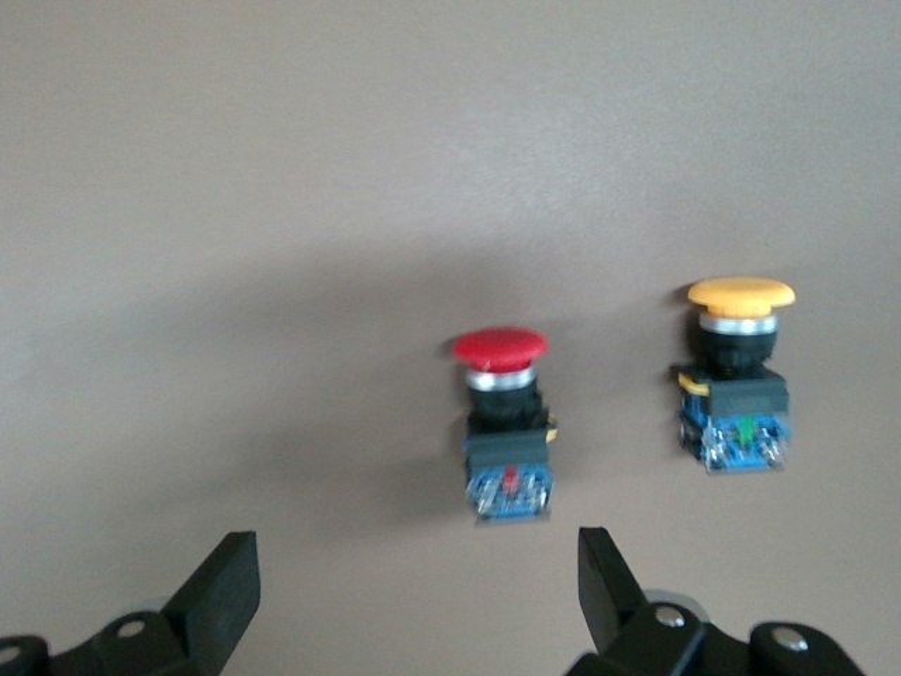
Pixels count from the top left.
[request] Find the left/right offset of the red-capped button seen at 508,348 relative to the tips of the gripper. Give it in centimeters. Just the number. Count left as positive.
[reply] -3.3
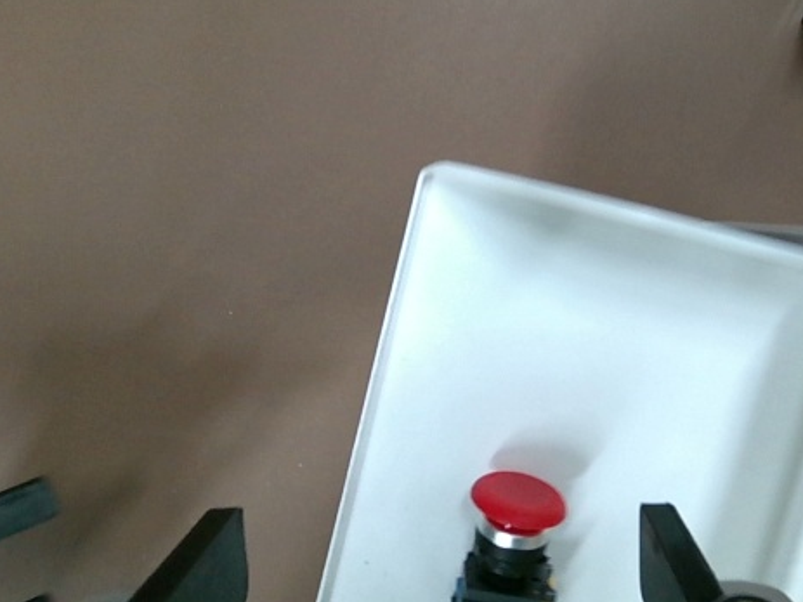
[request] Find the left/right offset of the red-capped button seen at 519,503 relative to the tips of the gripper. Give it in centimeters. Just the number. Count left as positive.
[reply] -2.4
